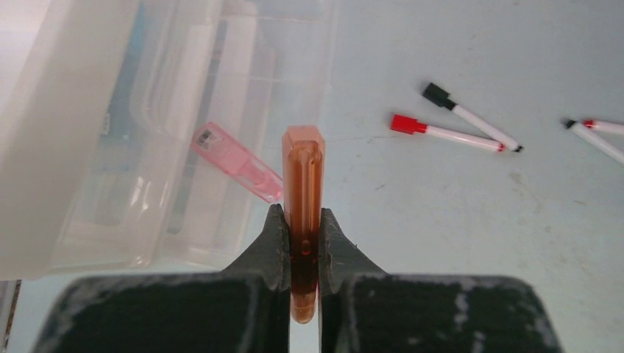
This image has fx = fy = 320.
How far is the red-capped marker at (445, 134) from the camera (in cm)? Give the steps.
Physical size ≈ 10.4 cm
Endpoints: (392, 121), (503, 149)
Size in the image = √((503 − 392)² + (149 − 121)²) = 114 px
Distance from the camera = focal length × physical size ÷ size in the image = 320 × 10.4 ÷ 114 = 29.2 cm
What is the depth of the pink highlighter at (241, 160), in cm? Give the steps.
Physical size ≈ 2.3 cm
Endpoints: (230, 176), (249, 151)
Size in the image = √((249 − 230)² + (176 − 151)²) = 31 px
Distance from the camera = focal length × physical size ÷ size in the image = 320 × 2.3 ÷ 31 = 23.7 cm
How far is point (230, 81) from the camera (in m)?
0.271
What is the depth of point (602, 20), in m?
0.312
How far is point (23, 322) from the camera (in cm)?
32.3
